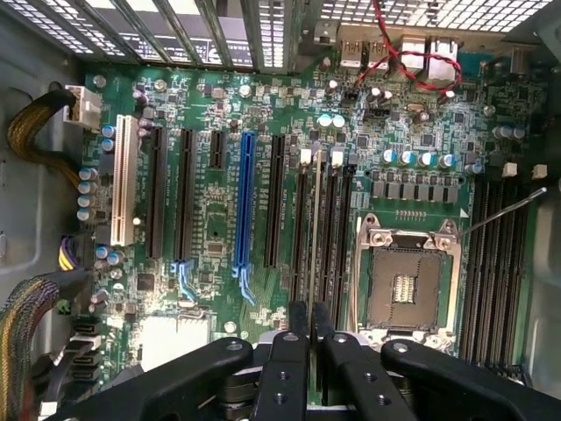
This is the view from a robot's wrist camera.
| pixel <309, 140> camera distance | 24 centimeters |
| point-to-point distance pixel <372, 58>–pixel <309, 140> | 7 centimeters |
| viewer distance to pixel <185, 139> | 22 centimeters |
